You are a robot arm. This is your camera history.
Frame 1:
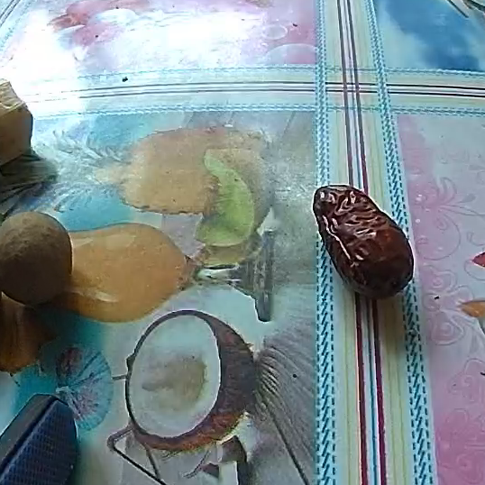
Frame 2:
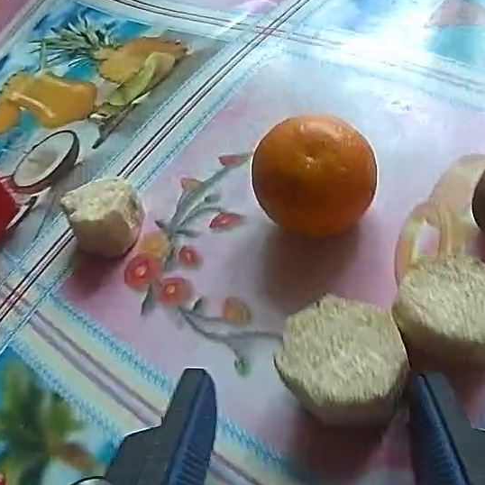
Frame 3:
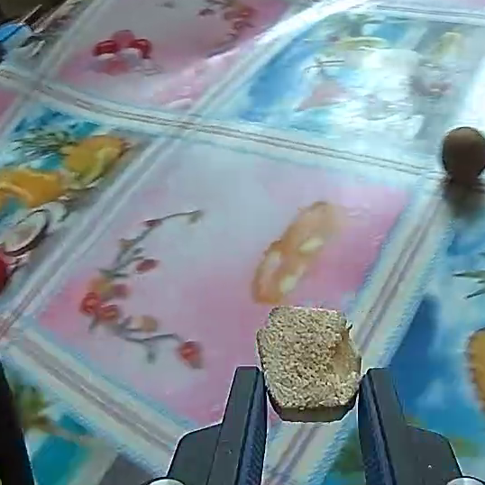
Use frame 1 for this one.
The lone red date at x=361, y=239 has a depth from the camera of five inches.
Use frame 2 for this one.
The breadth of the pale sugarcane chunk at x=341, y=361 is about one inch.
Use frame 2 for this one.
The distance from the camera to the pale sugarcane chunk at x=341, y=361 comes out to five inches.
